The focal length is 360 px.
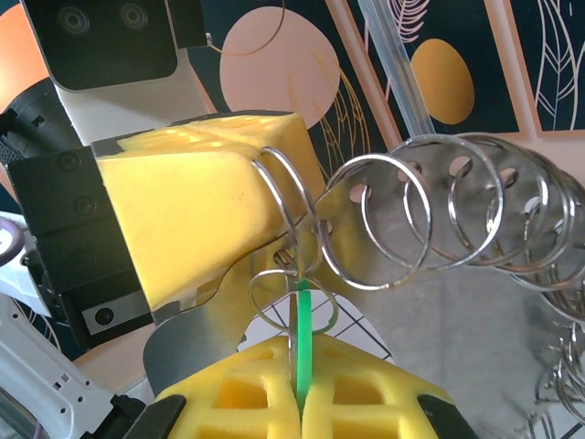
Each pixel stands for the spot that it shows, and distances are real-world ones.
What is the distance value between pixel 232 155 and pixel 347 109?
78.3cm

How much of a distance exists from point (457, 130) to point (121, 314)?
79.6 centimetres

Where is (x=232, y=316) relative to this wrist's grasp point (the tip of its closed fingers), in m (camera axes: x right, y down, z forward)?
(-0.020, -0.006, 0.016)

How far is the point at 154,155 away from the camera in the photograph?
0.068 m

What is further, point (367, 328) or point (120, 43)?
point (367, 328)

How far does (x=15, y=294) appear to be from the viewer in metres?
0.256

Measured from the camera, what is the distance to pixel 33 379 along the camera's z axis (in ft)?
1.233

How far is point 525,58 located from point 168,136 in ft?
2.131

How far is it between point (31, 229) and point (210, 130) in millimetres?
68

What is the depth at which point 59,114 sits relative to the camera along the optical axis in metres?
0.179

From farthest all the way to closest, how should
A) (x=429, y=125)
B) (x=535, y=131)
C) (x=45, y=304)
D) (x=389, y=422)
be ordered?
(x=429, y=125) → (x=535, y=131) → (x=45, y=304) → (x=389, y=422)

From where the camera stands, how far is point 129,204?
0.072 meters

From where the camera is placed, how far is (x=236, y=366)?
0.074 metres

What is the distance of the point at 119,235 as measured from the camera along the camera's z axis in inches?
4.85

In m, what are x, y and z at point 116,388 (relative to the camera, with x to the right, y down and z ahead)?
(-0.368, 0.345, 0.749)

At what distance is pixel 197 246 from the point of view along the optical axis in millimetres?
68

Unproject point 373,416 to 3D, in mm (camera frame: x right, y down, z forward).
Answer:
(13, 31, 57)

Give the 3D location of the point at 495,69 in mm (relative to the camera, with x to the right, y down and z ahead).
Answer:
(347, -261, 610)

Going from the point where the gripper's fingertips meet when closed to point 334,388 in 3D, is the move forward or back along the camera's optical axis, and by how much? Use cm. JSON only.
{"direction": "back", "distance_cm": 2.5}

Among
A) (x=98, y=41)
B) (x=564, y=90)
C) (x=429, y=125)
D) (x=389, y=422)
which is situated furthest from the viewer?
(x=429, y=125)

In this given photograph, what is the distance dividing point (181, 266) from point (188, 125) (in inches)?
2.08

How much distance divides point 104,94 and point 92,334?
0.084 meters

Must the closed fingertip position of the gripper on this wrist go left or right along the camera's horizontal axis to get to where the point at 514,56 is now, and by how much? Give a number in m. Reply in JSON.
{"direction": "right", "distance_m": 0.351}

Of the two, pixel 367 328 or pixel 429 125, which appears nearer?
pixel 367 328

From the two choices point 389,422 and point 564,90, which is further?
point 564,90

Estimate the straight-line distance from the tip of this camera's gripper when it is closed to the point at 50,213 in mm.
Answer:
89

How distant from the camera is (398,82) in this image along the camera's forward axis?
2.630 ft
